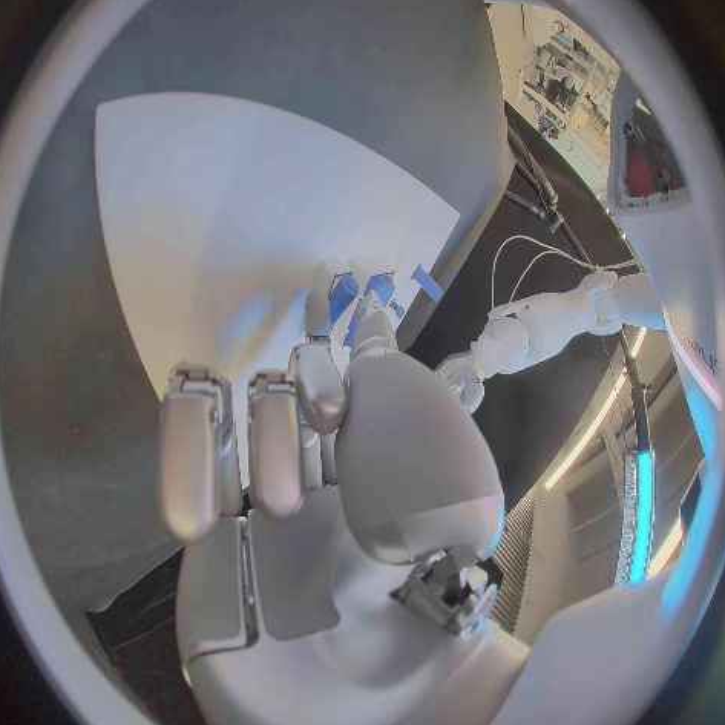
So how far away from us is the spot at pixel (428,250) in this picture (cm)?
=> 26.0 centimetres
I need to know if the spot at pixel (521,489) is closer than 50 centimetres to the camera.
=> No
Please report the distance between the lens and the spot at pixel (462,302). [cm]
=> 67.8 centimetres
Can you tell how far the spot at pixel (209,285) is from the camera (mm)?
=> 75 millimetres
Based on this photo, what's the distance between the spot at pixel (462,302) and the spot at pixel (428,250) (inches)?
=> 19.5 inches
